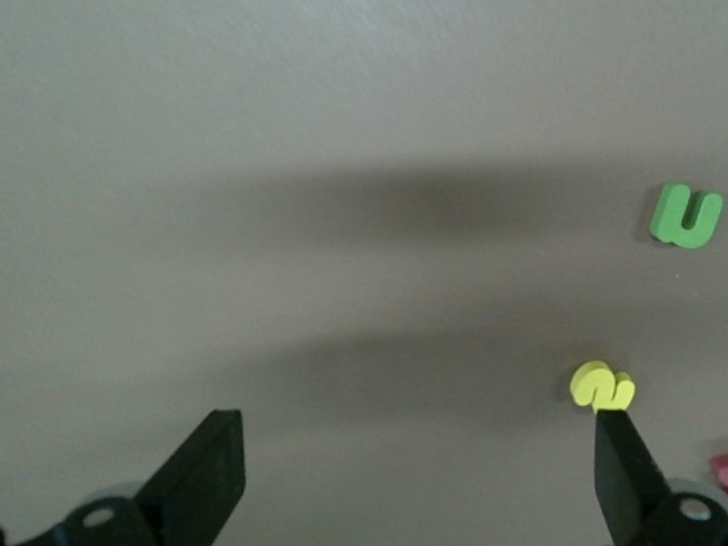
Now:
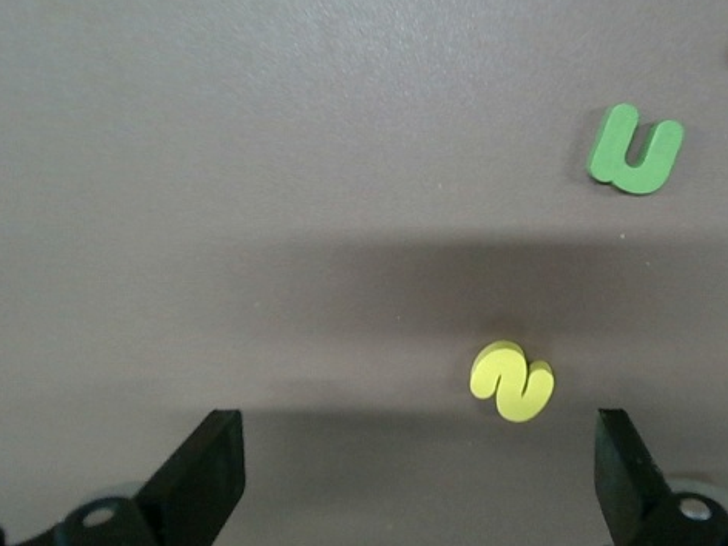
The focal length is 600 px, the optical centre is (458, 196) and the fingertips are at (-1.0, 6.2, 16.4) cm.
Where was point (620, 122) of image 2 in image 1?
[678, 197]
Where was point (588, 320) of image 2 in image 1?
[656, 340]
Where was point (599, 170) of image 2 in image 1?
[662, 234]
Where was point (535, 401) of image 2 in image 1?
[621, 404]
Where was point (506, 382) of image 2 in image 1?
[601, 392]
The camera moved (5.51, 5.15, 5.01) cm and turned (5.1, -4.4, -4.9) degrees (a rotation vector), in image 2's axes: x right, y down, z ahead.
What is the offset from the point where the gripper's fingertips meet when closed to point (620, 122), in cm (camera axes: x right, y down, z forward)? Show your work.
Same point in image 1: (678, 197)
Lens distortion: small
With the camera's turn undone = (678, 197) rotated by (-5.1, 4.4, 4.9) degrees = (730, 273)
Disparity in y = 273 - 122 = 151 px
Pixels from centre = 273 - 196 = 77 px
Depth = (focal length * move down - pixels from centre * move ahead) / disparity = (600 * 5.15 - 77 * 5.01) / 151 = (3090 - 385.77) / 151 = 2704.23 / 151 = 17.9 cm
Right of the camera = (x - centre x) * depth / focal length = (620 - 458) * 17.9 / 600 = 4.8 cm
Down from the camera = (y - centre y) * depth / focal length = (122 - 196) * 17.9 / 600 = -2.2 cm
Offset = (right, down, depth) - fingertips = (4.8, -2.2, 17.9) - (-1.0, 6.2, 16.4) = (5.8, -8.4, 1.5) cm
Between the fingers? no
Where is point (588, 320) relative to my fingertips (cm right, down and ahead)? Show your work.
Same point in image 1: (656, 340)
Lens distortion: small
With the camera's turn undone = (656, 340) rotated by (-5.1, 4.4, 4.9) degrees = (699, 422)
Disparity in x = 699 - 588 = 111 px
Pixels from centre = 699 - 458 = 241 px
Depth = (focal length * move right - pixels from centre * move ahead) / disparity = (600 * 5.51 - 241 * 5.01) / 111 = (3306 - 1207.41) / 111 = 2098.59 / 111 = 18.9 cm
Right of the camera = (x - centre x) * depth / focal length = (588 - 458) * 18.9 / 600 = 4.1 cm
Down from the camera = (y - centre y) * depth / focal length = (320 - 196) * 18.9 / 600 = 3.9 cm
Offset = (right, down, depth) - fingertips = (4.1, 3.9, 18.9) - (-1.0, 6.2, 16.4) = (5.1, -2.3, 2.5) cm
Between the fingers? no
